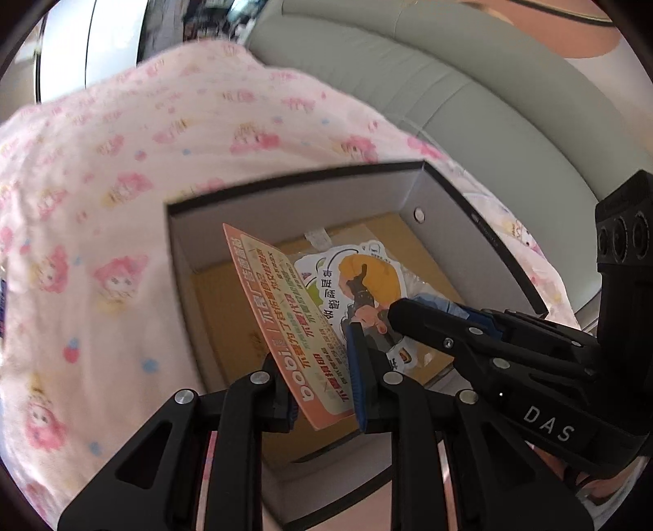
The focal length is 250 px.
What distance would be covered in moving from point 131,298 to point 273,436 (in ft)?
0.718

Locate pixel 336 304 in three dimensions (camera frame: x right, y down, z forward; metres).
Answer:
(0.006, 0.021, 0.135)

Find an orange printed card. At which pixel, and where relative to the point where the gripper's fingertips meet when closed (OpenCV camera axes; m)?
[281,311], offset (-0.018, -0.016, -0.028)

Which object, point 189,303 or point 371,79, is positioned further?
point 371,79

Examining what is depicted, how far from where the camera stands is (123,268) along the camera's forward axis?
0.809 feet

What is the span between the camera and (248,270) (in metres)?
0.106

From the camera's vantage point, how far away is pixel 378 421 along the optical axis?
0.210ft

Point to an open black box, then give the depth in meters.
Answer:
(466,207), 0.257 meters

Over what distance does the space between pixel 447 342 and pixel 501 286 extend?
207 millimetres

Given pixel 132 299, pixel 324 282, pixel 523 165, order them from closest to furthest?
pixel 324 282, pixel 132 299, pixel 523 165

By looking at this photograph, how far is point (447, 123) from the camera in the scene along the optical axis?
389 millimetres

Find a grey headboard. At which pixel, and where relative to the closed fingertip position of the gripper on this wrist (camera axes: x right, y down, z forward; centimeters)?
(469,93), offset (29.9, -39.0, 22.9)

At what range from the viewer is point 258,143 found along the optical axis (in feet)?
1.275

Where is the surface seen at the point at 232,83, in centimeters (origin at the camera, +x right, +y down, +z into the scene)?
(-25.0, -49.2, 51.0)

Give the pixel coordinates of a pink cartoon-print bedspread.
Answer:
[102, 204]

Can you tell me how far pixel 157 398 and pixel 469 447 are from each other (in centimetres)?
26.1

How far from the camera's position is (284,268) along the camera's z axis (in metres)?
0.132

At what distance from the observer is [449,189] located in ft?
0.885

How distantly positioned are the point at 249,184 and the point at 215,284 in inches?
4.43

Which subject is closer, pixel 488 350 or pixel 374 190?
pixel 488 350

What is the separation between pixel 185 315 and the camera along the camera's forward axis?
131 millimetres
